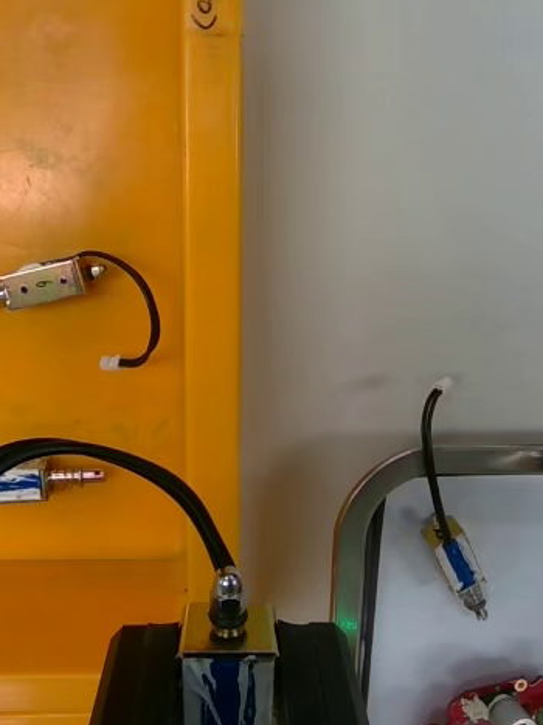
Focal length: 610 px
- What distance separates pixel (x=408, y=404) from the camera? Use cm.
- 26.2 cm from the camera.
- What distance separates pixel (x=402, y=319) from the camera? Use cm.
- 25.4 cm from the camera.
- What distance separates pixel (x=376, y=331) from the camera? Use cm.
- 25.4 cm from the camera.
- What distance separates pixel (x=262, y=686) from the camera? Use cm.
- 9.2 cm from the camera.
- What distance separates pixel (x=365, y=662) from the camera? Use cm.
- 28.3 cm from the camera.
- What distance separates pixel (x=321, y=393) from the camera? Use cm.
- 25.8 cm from the camera.
